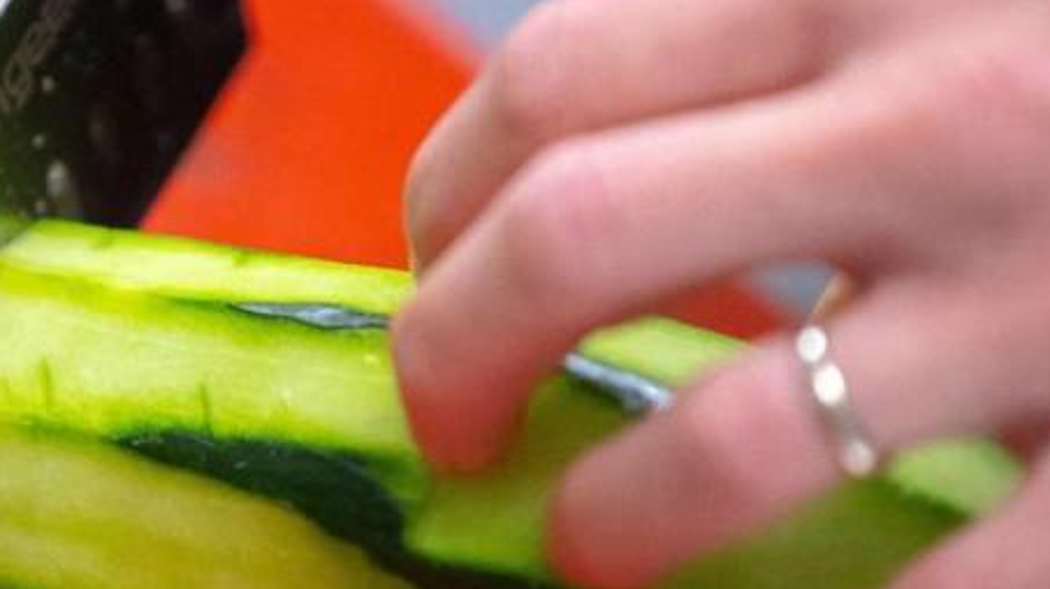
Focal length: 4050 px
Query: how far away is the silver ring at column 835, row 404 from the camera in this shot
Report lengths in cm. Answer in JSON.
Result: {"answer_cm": 48.9}
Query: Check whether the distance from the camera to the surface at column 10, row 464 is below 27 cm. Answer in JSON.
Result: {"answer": false}
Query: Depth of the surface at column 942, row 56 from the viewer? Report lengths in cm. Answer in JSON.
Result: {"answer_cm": 48.6}
